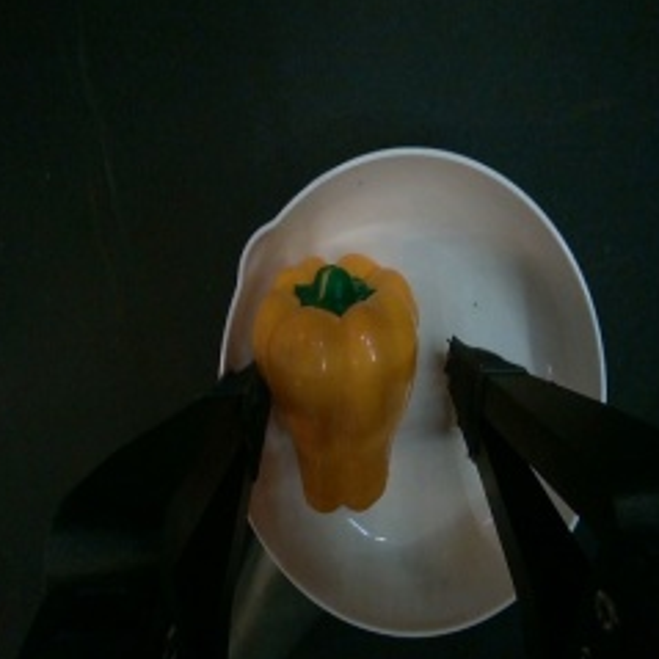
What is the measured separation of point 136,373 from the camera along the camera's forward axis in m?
0.167

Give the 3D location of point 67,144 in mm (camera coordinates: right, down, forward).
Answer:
(-98, -52, 162)

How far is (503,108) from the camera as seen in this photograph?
0.143 metres

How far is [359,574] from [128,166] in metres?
0.137

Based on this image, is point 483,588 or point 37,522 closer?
point 483,588

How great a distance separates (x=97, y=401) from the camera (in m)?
0.170

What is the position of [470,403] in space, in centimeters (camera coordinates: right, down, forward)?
(4.2, 1.7, 12.9)

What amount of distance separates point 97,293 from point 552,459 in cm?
15.8

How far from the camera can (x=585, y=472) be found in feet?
0.256

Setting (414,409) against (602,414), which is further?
(414,409)

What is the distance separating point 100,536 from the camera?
6.9 cm

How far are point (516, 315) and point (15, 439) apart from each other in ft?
0.644

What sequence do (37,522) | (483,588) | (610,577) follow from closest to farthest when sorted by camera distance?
(610,577) < (483,588) < (37,522)

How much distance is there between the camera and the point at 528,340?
0.141 m

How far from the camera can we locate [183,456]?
8.1 centimetres

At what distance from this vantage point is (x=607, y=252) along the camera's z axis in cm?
14.4

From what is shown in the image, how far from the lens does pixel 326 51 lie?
148 mm

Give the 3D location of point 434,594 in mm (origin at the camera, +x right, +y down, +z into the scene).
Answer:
(34, 65, 141)

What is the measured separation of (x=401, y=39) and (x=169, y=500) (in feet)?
0.426

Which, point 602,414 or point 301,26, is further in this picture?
point 301,26

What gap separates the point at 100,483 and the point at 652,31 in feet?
0.590

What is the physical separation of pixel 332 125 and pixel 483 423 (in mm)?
89

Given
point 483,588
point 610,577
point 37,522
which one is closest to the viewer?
point 610,577
